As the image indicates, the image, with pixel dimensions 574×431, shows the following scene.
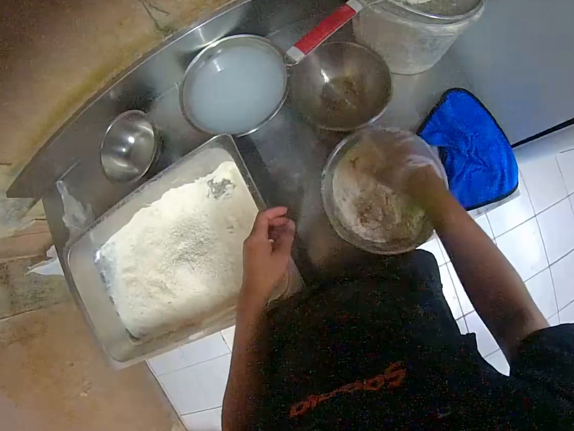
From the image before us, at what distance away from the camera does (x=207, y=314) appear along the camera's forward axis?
65.9 cm

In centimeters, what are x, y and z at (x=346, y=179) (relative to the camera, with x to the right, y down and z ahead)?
(11.0, -6.9, 58.1)

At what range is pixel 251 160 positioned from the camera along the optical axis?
2.219 ft

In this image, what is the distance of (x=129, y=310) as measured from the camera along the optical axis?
727 millimetres

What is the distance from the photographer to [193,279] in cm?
64.7

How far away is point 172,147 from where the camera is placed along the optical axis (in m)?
0.722

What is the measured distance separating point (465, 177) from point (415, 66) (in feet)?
0.819

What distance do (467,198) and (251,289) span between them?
465mm

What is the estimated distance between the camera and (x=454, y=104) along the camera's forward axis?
0.580 metres

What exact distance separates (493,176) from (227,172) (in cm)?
57.9

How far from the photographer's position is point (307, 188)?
64.7cm

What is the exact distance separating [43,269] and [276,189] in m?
1.142

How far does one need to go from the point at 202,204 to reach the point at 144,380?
1.391m

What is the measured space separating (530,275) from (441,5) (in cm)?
154.5

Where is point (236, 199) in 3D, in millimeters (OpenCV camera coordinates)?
(-108, -35, 666)

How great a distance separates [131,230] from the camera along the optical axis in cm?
70.5

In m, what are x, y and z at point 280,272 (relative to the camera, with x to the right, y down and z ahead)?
(-0.011, 0.086, 0.468)

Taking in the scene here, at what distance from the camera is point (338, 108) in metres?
0.652
